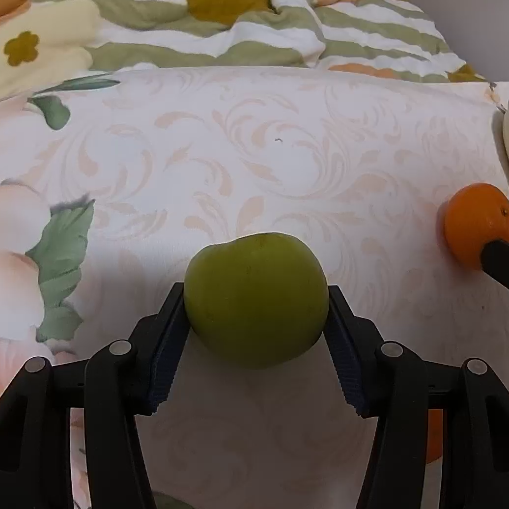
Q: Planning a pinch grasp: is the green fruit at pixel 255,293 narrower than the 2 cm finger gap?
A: No.
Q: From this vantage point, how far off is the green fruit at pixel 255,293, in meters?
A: 0.085 m.
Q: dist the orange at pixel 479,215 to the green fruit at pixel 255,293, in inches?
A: 5.7 in.
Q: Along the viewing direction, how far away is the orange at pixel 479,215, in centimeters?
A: 14.4 cm.
